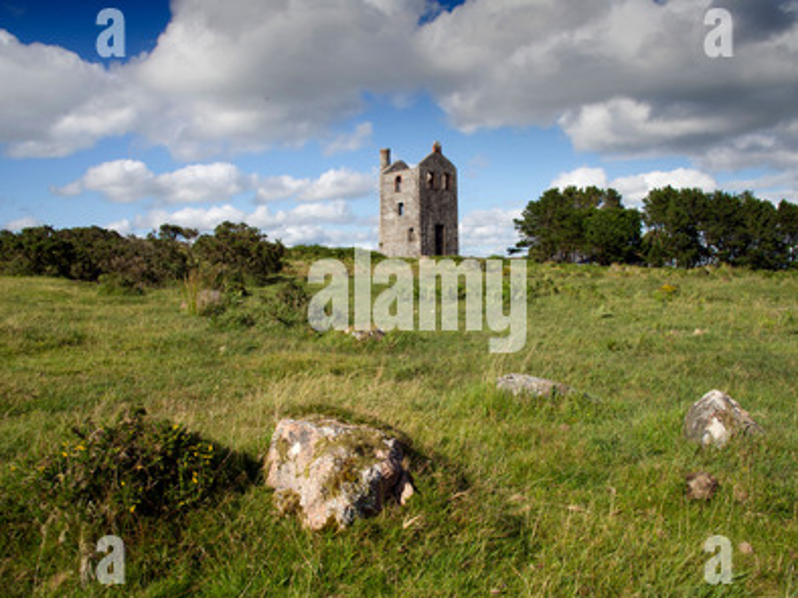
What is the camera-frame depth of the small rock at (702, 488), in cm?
397.5
